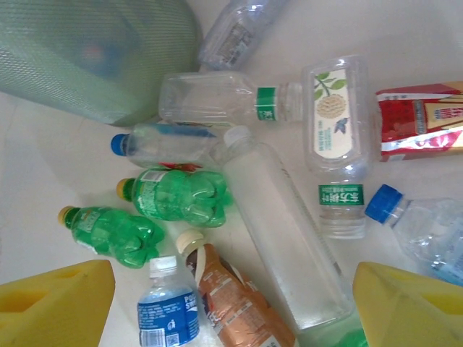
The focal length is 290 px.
Would the red pack need a longer hook than the green bottle at [116, 234] to pull it in to the camera?

no

Where would you grab the red pack, its right or left side, to pull it out toward the nearest side edge of the image?

right

If this photo were flipped left to right, would the green bottle at [116, 234] appear to the left or right of the red pack?

right

Imagine walking toward the camera from a point far beyond both objects along its line of sight. Which would you reach first, the red pack or the green bottle at [116, 234]?

the green bottle

The green bottle at [116, 234] gets reached by a sideways scan starting at the image centre if the scan goes which way, left or right?

left

